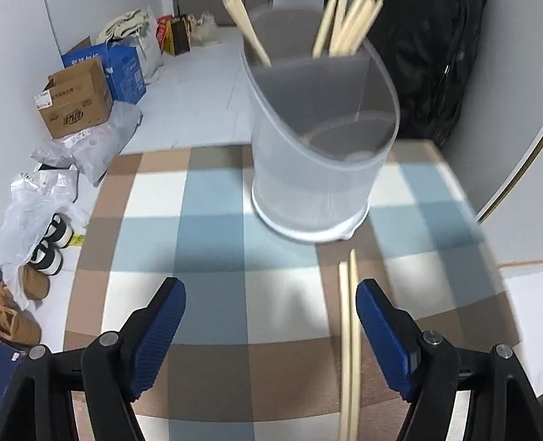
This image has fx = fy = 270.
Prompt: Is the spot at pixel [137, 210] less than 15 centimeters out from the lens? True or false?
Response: False

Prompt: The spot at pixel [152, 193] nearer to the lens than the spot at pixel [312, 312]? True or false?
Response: False

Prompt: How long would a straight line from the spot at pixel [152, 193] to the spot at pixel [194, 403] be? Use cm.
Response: 21.4 centimeters

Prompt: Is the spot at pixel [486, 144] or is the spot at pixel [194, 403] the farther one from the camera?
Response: The spot at pixel [486, 144]

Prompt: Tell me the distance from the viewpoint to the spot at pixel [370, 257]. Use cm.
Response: 23.9 centimeters

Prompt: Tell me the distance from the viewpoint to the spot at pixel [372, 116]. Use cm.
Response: 17.9 centimeters

